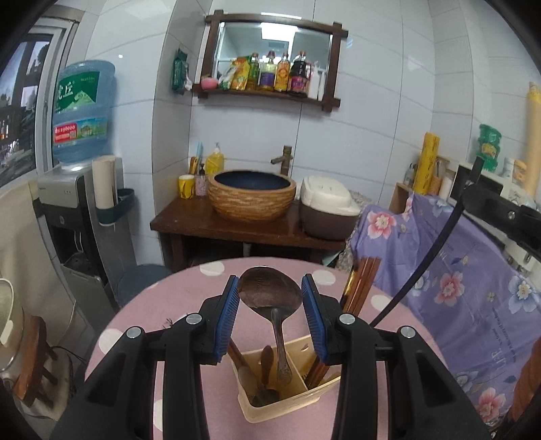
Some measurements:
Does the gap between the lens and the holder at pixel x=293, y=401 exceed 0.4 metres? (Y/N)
N
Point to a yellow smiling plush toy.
yellow smiling plush toy not visible
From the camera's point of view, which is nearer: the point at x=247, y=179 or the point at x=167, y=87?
the point at x=167, y=87
